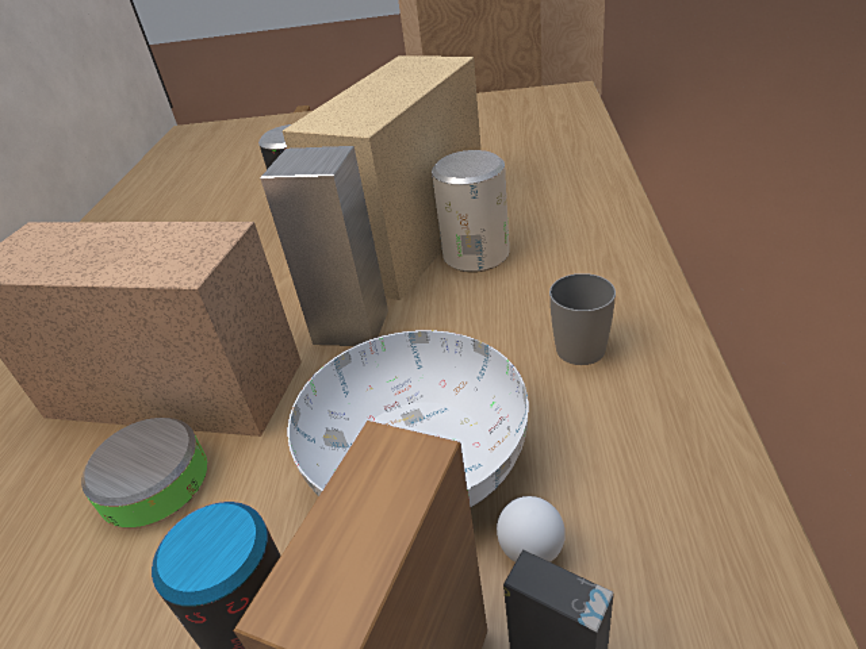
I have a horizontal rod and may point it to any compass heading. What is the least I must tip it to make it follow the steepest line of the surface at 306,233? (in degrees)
90°
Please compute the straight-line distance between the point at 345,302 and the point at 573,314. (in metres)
0.20 meters
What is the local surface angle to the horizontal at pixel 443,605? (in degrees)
90°
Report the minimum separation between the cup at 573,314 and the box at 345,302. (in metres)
0.16 meters
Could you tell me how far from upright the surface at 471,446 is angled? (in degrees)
90°
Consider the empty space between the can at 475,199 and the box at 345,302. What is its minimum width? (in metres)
0.09 meters
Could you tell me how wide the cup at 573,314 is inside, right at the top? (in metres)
0.05 meters
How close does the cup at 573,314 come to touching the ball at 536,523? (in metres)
0.16 meters
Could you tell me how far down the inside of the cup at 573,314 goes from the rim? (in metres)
0.06 meters
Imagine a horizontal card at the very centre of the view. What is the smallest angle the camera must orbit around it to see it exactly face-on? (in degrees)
52°
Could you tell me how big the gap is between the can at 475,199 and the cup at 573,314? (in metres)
0.13 meters
